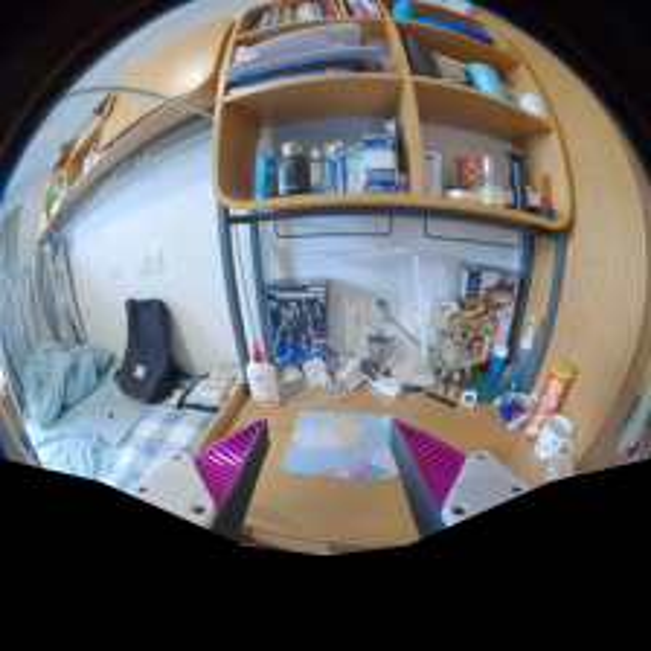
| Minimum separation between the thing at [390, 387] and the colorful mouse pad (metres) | 0.070 metres |
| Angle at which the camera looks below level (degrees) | 24 deg |
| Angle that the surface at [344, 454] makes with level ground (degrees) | 0 deg |
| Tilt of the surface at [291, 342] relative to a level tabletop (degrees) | 90 deg |
